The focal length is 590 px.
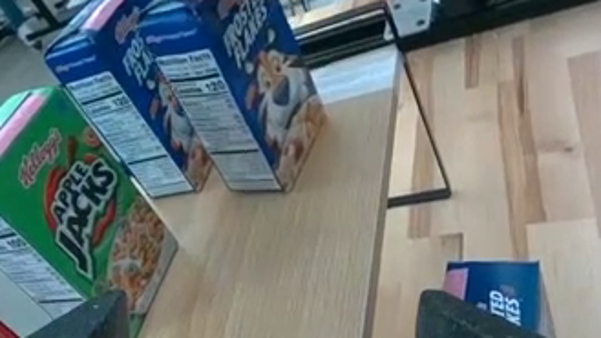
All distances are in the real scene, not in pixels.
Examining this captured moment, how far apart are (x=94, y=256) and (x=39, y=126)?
0.069 metres

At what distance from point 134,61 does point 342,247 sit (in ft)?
0.536

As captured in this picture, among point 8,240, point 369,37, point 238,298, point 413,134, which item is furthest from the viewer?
point 369,37

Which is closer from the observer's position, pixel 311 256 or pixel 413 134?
pixel 311 256

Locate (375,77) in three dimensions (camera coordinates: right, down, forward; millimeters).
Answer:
(46, -58, 398)

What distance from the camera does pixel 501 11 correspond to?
63.8 cm

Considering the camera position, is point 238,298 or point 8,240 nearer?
point 8,240

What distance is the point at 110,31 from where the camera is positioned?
0.330 metres

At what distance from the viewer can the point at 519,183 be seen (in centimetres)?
48.0

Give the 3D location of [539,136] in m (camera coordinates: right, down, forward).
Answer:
(0.190, -0.025, 0.509)

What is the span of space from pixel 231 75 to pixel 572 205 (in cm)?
27.6

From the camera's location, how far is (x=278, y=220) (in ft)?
1.085

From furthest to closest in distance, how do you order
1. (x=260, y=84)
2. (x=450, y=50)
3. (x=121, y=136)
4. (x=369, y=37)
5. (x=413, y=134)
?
(x=369, y=37)
(x=450, y=50)
(x=413, y=134)
(x=121, y=136)
(x=260, y=84)

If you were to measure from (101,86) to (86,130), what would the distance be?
0.159 feet

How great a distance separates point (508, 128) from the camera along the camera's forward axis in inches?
20.89

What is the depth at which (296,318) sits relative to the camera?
10.75 inches

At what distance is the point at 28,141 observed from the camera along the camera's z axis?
0.857 feet

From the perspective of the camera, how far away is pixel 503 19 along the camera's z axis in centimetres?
64.2

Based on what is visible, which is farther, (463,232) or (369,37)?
(369,37)

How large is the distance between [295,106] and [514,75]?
0.990 ft

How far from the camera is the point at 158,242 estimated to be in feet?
1.088

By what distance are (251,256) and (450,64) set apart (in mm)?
393

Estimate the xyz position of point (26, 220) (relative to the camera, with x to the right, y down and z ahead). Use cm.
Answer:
(-12.4, 2.3, 25.3)
